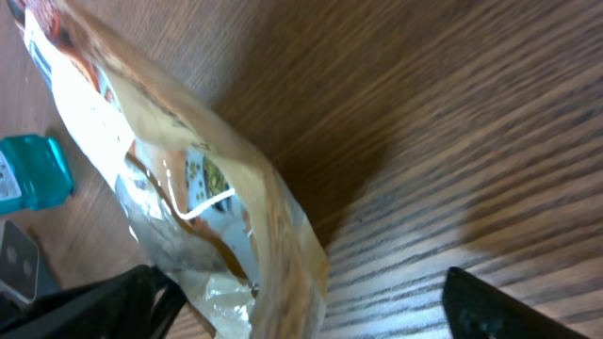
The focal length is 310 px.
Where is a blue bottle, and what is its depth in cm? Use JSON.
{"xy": [36, 180], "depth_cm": 27.8}
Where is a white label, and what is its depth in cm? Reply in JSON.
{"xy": [97, 125], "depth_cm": 9.5}
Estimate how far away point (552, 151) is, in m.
0.085
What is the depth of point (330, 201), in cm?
13.2
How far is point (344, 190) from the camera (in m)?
0.126
